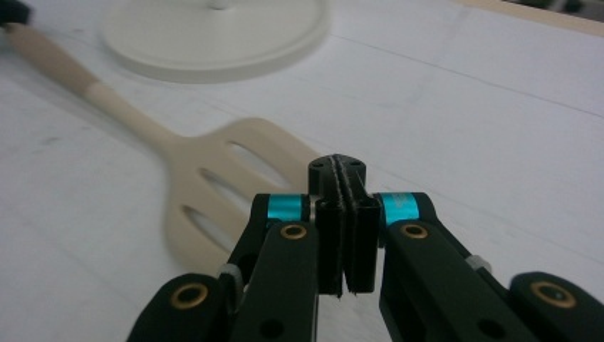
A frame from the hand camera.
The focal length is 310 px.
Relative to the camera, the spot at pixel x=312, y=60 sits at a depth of 25 centimeters.
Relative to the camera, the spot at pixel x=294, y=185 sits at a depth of 17 centimeters.
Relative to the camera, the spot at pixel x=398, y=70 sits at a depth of 25 centimeters.
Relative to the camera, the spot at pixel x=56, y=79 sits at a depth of 23 centimeters.
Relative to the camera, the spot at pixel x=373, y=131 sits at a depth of 20 centimeters.
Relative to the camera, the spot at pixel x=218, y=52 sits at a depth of 24 centimeters.
